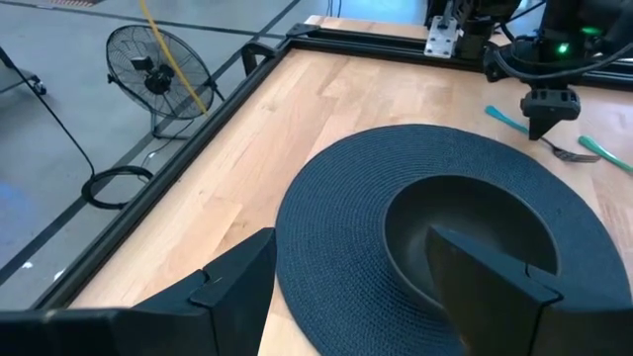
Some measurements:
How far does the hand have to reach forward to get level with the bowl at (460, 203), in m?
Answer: ~0.212 m.
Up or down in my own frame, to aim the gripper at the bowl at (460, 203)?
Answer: Down.
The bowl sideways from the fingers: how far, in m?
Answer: Right 0.138 m.
